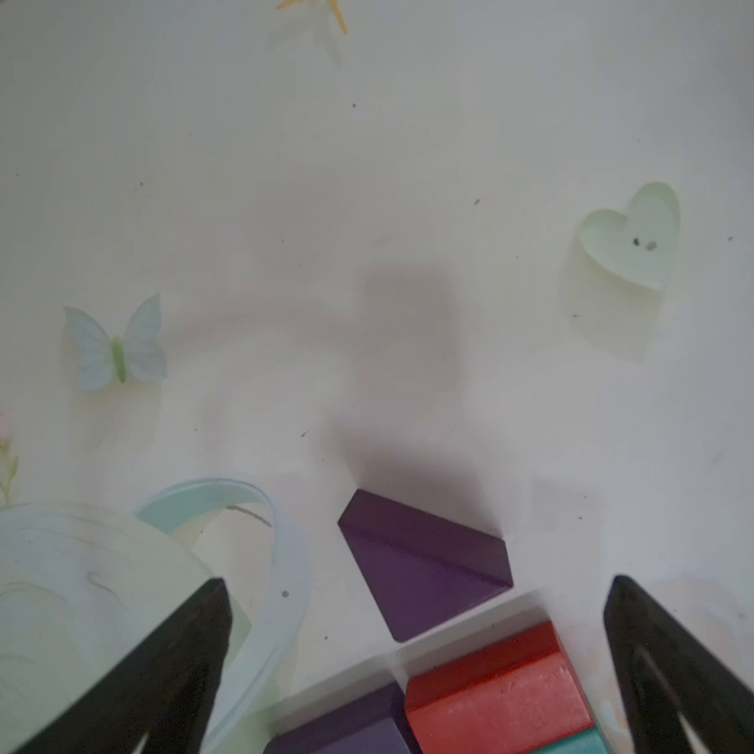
lateral correction for the red block at (501,702) (centimetres) ... 2.9 to the right
the red block at (501,702) above/below tool axis (wrist cam) (centimetres) ... 8.4 down
